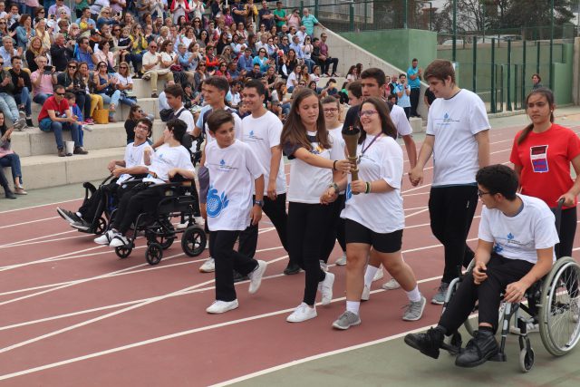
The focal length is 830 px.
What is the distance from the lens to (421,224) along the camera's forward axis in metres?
10.6

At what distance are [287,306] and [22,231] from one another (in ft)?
16.9

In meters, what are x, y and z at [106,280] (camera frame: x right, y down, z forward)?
(-1.79, 0.85, 8.08)

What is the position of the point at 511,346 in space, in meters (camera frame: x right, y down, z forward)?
(1.53, 1.06, 5.71)

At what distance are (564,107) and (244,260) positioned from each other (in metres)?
33.9

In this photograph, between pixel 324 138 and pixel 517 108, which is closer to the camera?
pixel 324 138

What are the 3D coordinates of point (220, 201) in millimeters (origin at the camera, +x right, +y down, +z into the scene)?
(-573, 67, 6852)

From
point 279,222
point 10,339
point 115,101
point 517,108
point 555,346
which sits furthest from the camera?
point 517,108

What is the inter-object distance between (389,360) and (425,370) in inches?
11.8

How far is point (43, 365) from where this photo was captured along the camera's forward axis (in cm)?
569

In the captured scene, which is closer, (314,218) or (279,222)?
(314,218)

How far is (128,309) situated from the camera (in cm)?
703

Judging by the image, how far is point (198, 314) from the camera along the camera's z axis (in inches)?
267

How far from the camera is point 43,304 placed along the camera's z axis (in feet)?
24.0

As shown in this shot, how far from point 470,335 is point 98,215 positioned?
5213 millimetres

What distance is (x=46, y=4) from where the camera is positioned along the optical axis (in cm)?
2122

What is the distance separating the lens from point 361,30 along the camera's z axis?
1201 inches

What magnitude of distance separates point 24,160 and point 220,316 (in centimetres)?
904

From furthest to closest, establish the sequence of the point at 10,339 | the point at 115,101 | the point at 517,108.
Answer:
the point at 517,108, the point at 115,101, the point at 10,339

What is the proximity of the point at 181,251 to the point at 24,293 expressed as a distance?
2.09 m

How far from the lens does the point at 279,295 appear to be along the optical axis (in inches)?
288

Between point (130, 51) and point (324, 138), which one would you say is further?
point (130, 51)

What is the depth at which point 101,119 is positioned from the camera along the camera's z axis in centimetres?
1734
